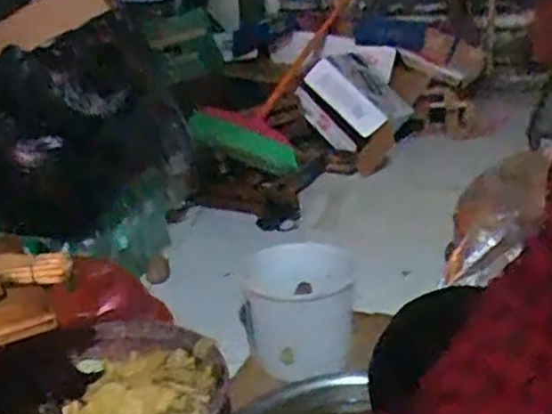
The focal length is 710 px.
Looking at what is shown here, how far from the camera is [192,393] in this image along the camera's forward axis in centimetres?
92.0

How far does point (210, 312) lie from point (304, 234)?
0.364 m

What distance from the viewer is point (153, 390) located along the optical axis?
916mm

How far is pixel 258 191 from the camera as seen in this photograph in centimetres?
166.8

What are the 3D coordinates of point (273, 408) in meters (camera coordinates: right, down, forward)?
(-0.002, 0.249, 0.884)

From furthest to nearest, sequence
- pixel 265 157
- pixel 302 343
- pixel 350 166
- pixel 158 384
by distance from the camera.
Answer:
pixel 350 166
pixel 265 157
pixel 302 343
pixel 158 384

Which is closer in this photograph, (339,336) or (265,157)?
(339,336)

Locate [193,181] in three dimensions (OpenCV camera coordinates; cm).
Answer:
(-18.0, -5.7, 155.5)

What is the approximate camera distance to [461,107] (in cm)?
200.0

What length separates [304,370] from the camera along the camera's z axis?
110.6 centimetres

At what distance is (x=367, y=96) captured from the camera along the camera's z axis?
6.178 feet

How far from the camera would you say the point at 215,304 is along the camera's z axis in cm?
140.3

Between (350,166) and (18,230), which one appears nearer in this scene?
(18,230)

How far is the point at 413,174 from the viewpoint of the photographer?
1.956 metres

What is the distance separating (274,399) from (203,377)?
0.106 meters

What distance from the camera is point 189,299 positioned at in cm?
137.1

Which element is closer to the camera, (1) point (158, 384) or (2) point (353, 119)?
(1) point (158, 384)

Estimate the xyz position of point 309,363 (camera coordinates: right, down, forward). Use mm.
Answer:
(52, 245, 1111)

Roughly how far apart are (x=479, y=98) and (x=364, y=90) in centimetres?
38.1

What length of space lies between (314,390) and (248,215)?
79.5 centimetres

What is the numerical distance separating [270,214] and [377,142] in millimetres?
395

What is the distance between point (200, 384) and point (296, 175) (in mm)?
868

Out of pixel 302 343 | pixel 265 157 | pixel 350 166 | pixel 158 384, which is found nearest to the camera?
pixel 158 384
